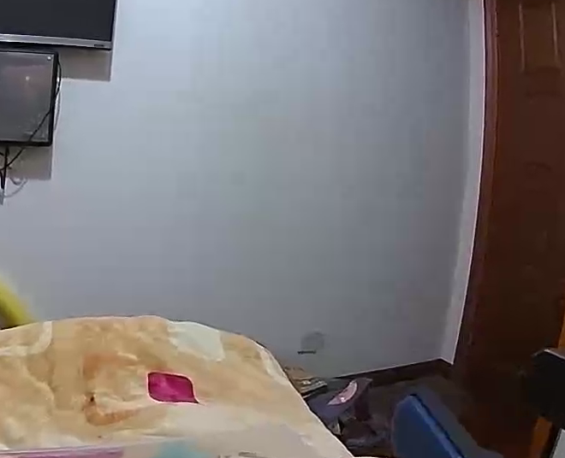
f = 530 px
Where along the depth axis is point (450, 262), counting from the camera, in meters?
2.509
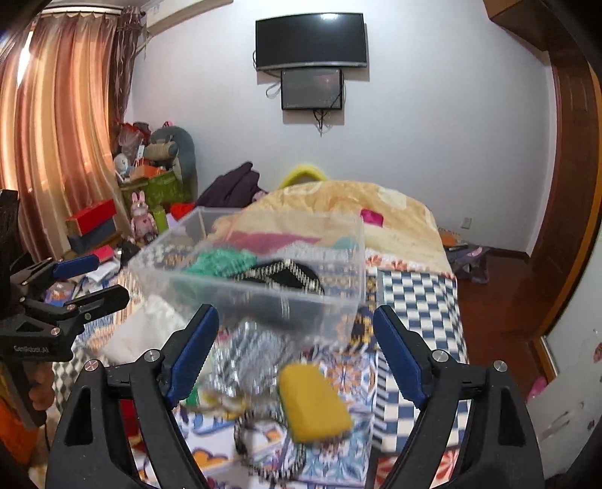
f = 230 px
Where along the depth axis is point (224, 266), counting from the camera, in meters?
0.293
